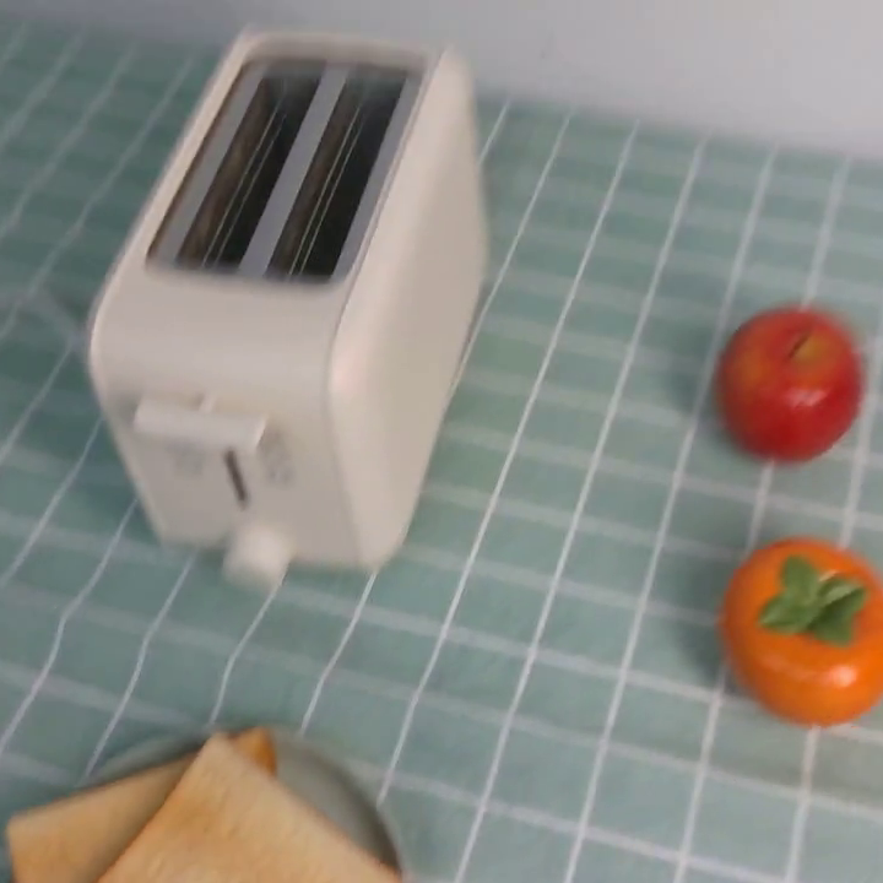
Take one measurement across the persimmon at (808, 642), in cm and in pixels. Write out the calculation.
True span ≈ 8.2 cm
Endpoints: (783, 718), (840, 547)
Span in the image = √((840 - 783)² + (718 - 547)²) = 180 px
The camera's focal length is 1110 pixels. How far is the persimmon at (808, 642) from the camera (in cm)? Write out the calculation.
Depth = focal length · true span / span in the image = 1110 · 8.2 / 180 = 50.6 cm
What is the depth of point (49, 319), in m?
0.69
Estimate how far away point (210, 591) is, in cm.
58.4
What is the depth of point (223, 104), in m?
0.52
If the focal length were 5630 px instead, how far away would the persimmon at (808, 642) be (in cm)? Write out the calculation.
Depth = focal length · true span / span in the image = 5630 · 8.2 / 180 = 256.5 cm
